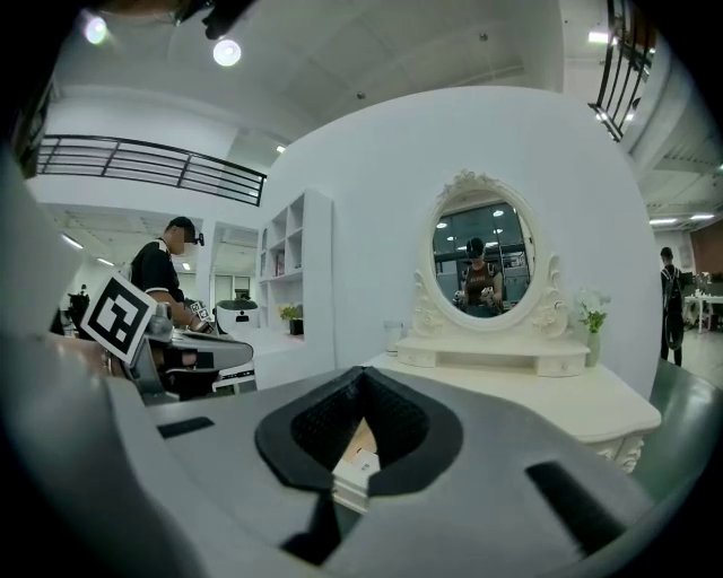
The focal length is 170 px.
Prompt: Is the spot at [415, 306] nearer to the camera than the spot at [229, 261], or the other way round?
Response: The spot at [415, 306]

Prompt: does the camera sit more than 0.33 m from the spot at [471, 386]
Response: Yes

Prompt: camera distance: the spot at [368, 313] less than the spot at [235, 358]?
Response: No

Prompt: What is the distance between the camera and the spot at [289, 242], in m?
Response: ~1.310 m

